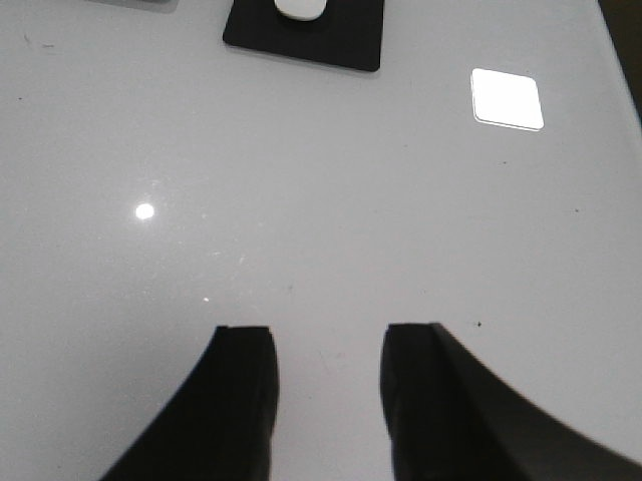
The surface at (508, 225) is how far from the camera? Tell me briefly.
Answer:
438 mm from the camera.
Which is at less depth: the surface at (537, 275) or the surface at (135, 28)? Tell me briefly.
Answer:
Pretty sure it's the surface at (537, 275).
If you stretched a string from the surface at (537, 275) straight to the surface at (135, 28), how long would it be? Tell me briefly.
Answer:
I get 442 mm.
